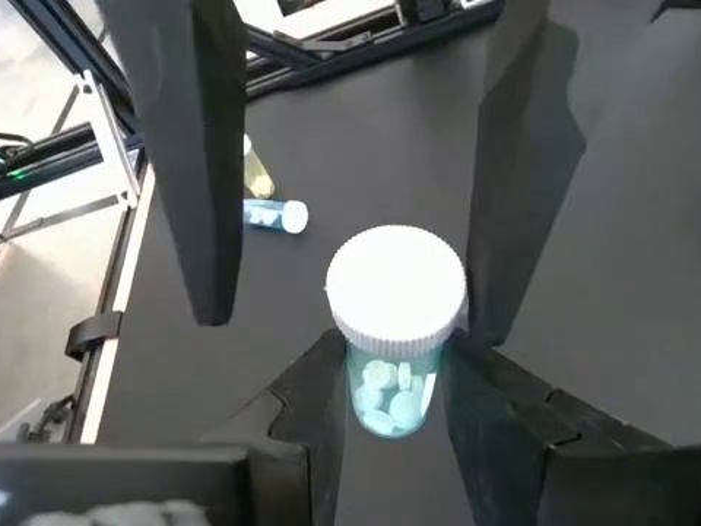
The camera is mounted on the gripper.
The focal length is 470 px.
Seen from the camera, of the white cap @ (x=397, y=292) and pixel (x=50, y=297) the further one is pixel (x=50, y=297).
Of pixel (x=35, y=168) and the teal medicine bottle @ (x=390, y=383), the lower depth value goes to the teal medicine bottle @ (x=390, y=383).
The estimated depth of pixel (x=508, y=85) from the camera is 3 inches.
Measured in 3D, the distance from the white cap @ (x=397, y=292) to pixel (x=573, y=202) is 12 inches.
